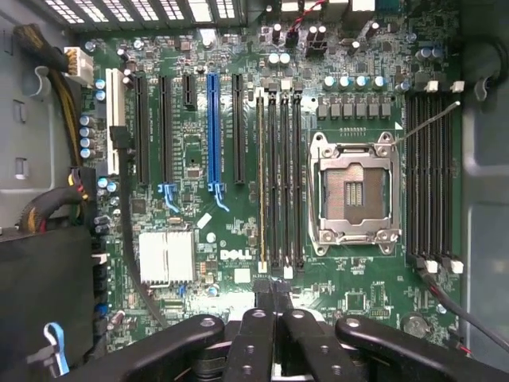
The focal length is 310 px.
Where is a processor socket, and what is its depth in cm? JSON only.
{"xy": [354, 177], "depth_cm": 26.3}
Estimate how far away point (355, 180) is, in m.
0.263
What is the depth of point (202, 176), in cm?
26.9
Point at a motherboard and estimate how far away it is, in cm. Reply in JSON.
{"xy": [280, 167], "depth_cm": 26.6}
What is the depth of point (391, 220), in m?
0.264
